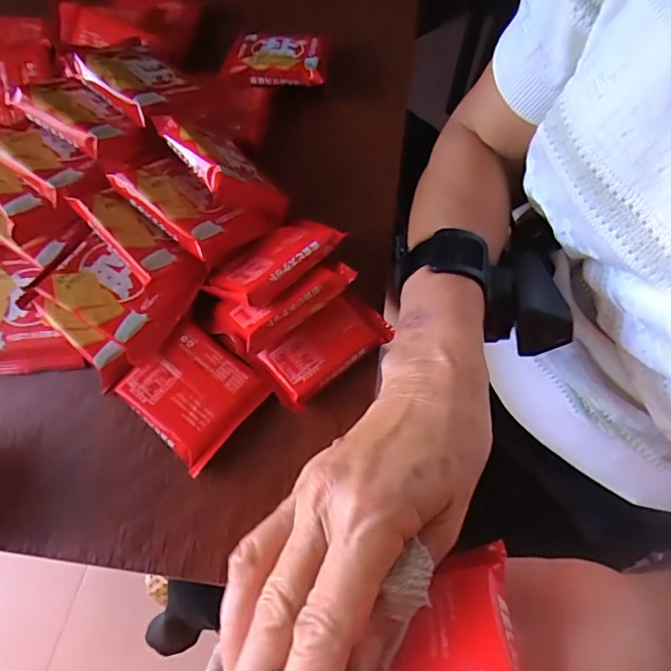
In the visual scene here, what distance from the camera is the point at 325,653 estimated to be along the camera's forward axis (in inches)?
6.47

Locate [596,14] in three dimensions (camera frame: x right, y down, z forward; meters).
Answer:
(0.126, -0.155, 0.245)

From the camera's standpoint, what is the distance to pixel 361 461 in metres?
0.20

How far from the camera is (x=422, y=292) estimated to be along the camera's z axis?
0.28m

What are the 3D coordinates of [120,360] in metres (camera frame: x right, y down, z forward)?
(-0.146, 0.017, 0.344)

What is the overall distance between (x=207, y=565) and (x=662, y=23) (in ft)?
1.19

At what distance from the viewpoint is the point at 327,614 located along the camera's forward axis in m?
0.17

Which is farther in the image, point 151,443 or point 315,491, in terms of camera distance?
point 151,443

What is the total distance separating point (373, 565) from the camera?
6.88 inches

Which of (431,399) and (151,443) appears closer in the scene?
(431,399)

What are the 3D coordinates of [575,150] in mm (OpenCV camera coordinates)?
(117, -90, 247)

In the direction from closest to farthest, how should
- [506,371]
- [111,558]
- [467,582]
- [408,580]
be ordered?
[408,580] < [467,582] < [111,558] < [506,371]

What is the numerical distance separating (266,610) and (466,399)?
4.54 inches

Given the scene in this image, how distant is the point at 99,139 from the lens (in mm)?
339

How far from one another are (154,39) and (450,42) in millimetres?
842

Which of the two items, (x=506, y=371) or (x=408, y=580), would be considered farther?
(x=506, y=371)

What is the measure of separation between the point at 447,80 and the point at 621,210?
0.98 meters

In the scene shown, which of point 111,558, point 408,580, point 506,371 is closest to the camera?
point 408,580

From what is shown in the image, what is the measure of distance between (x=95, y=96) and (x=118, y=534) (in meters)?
0.30

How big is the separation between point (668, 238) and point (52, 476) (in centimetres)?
38.2

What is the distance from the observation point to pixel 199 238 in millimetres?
331

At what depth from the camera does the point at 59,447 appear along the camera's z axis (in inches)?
13.62

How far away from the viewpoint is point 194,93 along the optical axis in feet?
1.27
